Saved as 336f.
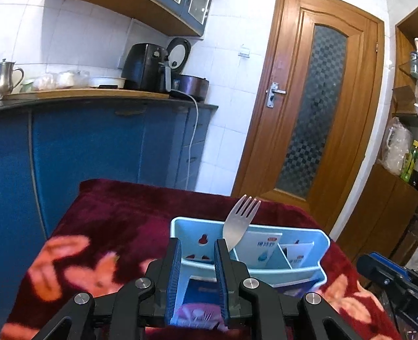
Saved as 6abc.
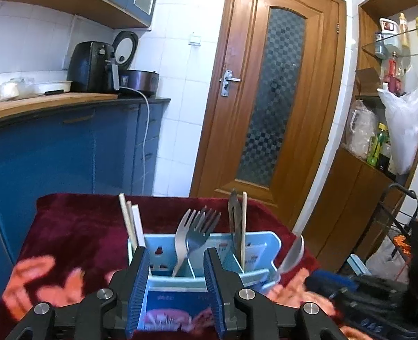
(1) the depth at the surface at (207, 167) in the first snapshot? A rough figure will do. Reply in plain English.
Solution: About 1.6 m from the camera.
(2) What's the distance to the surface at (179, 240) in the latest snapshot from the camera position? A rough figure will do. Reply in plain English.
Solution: Close to 0.2 m.
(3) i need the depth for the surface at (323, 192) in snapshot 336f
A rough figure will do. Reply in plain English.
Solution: 1.3 m from the camera.
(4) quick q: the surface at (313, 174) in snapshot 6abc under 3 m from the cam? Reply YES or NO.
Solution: YES
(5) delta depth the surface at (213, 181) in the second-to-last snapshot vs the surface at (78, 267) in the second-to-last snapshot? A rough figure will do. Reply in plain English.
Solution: 1.4 m, approximately.
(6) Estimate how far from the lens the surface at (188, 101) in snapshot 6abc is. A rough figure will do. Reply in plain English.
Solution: That's 1.4 m.
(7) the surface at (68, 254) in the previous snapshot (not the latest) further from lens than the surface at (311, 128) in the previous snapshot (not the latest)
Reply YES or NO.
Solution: NO
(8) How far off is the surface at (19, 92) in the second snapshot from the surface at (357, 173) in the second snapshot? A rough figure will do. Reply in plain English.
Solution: Roughly 1.6 m.
